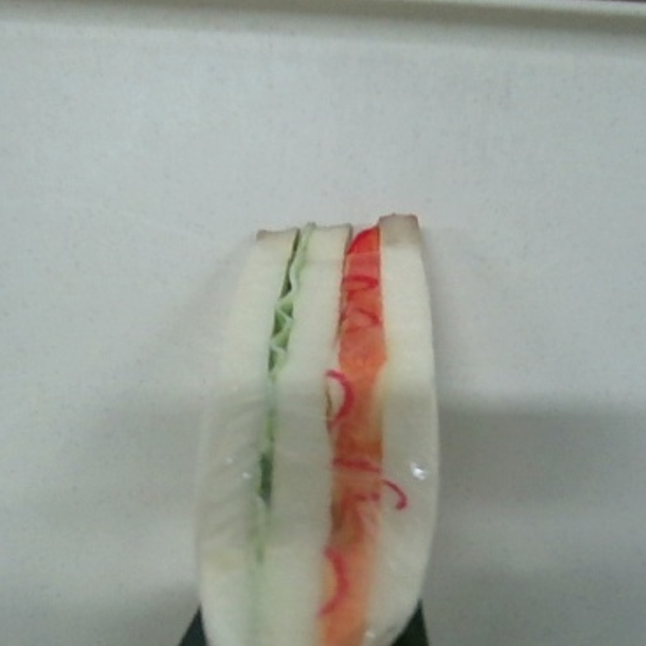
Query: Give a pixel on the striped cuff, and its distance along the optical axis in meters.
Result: No striped cuff in view, so I can't say.
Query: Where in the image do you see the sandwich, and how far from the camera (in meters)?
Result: [318, 488], 0.134 m
